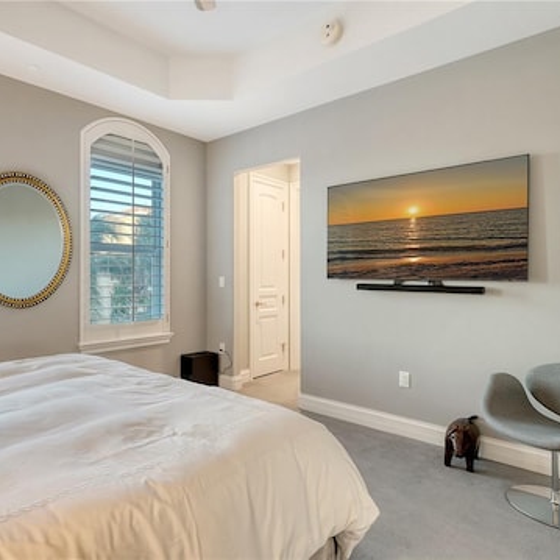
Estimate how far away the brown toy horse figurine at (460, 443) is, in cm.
262.7
